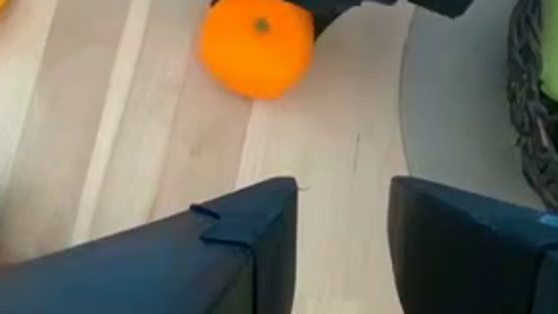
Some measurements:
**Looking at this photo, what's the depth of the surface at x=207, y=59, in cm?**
Approximately 38.7 cm

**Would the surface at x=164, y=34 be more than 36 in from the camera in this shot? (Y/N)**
N

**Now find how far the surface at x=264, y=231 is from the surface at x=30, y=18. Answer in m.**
Approximately 0.390 m

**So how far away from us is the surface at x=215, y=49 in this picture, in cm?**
Approximately 37.9 cm

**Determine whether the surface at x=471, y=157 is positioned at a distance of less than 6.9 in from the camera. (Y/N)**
N

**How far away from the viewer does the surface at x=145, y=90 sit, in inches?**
Approximately 16.4 in

